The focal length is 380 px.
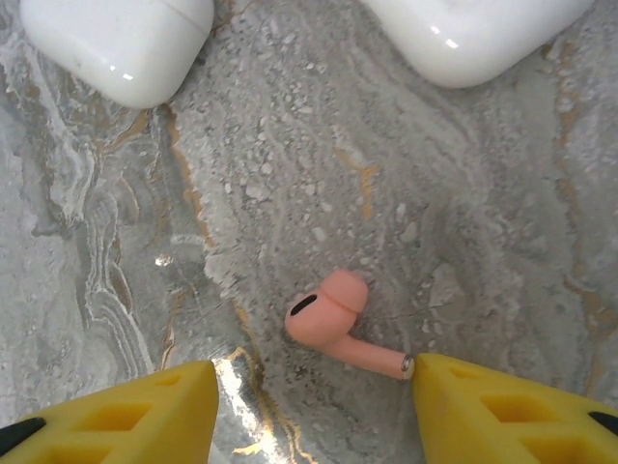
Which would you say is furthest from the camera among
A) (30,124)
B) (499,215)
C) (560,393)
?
(30,124)

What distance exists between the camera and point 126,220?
0.12 meters

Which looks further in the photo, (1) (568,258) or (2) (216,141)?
(2) (216,141)

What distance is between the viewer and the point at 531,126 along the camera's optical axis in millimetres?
90

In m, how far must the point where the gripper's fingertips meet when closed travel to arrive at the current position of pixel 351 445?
0.02

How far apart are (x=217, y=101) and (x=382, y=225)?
2.47 inches

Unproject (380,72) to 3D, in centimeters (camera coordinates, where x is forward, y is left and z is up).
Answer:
(10.1, -1.9, 4.3)

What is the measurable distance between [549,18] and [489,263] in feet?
0.18

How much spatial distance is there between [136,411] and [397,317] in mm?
63

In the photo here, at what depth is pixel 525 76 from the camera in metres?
0.09

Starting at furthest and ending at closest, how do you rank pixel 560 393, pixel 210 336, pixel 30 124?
pixel 30 124
pixel 210 336
pixel 560 393

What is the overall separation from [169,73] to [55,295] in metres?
0.09

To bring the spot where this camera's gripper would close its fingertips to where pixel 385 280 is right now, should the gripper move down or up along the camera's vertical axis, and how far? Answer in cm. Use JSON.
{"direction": "up", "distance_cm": 2.3}

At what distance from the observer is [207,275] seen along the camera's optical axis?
113 millimetres

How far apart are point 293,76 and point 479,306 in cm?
8.0

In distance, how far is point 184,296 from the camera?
0.378ft

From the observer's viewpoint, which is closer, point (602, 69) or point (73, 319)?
point (602, 69)

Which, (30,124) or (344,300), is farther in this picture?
(30,124)

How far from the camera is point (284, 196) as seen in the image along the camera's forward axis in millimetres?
107

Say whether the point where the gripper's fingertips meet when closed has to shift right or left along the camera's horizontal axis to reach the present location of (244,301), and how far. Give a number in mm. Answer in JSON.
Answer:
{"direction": "left", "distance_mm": 20}

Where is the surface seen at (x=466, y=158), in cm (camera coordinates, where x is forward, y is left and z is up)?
(9.4, -3.9, 1.9)

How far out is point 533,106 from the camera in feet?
0.30

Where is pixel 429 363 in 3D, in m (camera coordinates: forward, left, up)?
(0.084, -0.027, -0.029)

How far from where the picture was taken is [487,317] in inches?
3.59

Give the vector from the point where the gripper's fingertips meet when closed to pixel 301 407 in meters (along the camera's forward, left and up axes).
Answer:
(0.010, 0.003, -0.013)

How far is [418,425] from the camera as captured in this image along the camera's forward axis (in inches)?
3.73
